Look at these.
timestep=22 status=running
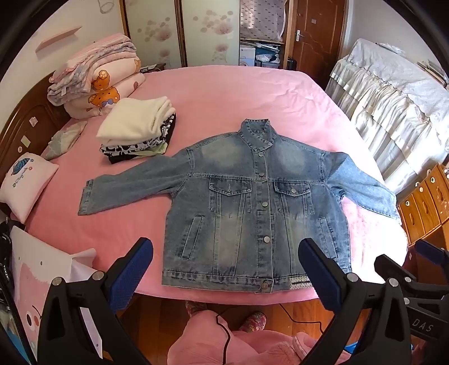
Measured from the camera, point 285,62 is 175 cm away.
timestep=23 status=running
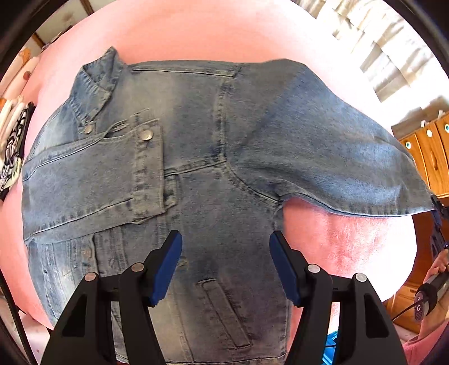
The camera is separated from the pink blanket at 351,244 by 20 cm.
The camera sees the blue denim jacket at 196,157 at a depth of 21 cm.
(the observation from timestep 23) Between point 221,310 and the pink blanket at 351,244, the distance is 21 cm.
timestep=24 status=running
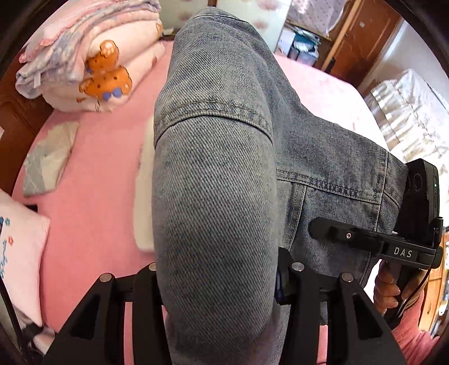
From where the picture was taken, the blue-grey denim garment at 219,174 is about 6 cm away.
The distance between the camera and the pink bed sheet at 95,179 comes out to 46 cm.
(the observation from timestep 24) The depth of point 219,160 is 6 cm.
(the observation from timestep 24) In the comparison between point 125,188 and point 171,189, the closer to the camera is point 171,189.
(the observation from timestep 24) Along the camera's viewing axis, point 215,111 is 6 cm out.
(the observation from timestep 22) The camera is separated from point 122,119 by 55 cm.
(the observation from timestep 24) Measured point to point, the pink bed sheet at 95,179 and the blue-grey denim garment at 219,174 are 59 cm apart.
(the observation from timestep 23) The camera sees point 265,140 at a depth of 21 cm.
